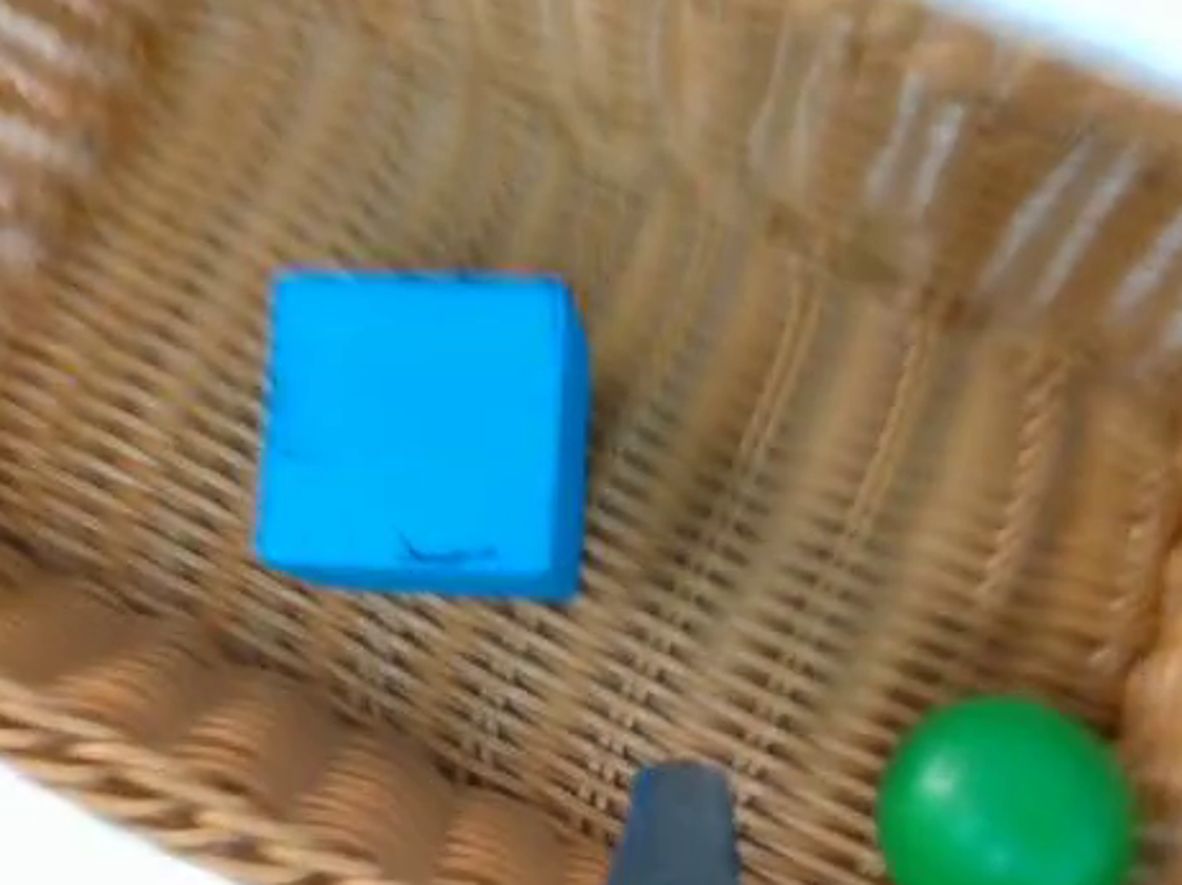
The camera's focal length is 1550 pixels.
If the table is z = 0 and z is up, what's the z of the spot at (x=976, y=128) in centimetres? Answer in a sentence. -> Measured up from the table, the spot at (x=976, y=128) is at 5.3 cm.
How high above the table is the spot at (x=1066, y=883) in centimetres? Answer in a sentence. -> The spot at (x=1066, y=883) is 5.1 cm above the table.
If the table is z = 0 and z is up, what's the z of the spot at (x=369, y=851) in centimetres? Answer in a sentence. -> Measured up from the table, the spot at (x=369, y=851) is at 5.7 cm.
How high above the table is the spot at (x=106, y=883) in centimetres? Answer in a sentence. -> Relative to the table, the height of the spot at (x=106, y=883) is 0.0 cm.
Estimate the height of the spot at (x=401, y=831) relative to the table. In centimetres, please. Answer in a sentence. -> Measured up from the table, the spot at (x=401, y=831) is at 4.5 cm.
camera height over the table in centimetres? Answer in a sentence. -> The lens's height over the table is 33.0 cm.
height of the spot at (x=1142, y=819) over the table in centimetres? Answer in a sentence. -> Relative to the table, the height of the spot at (x=1142, y=819) is 3.5 cm.
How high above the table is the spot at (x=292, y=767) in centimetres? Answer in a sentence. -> Relative to the table, the height of the spot at (x=292, y=767) is 4.2 cm.
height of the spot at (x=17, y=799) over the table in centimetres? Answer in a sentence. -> Measured up from the table, the spot at (x=17, y=799) is at 0.0 cm.
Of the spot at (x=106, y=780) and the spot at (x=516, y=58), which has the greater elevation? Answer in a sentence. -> The one that's higher is the spot at (x=106, y=780).
